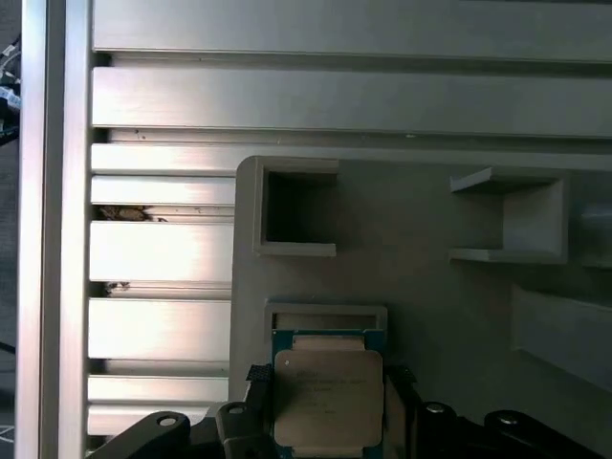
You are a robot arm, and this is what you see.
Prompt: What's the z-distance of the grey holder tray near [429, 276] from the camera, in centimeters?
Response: Roughly 18.8 centimeters.

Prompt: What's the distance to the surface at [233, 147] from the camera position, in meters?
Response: Looks like 0.194 meters.

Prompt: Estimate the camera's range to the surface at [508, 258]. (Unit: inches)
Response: The surface at [508, 258] sits about 5.9 inches away.

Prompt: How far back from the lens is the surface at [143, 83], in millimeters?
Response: 193 millimeters, roughly.

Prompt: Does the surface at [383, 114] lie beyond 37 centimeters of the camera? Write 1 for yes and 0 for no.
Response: 0

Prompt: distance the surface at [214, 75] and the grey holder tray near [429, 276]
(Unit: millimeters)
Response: Best guess: 150 millimeters.

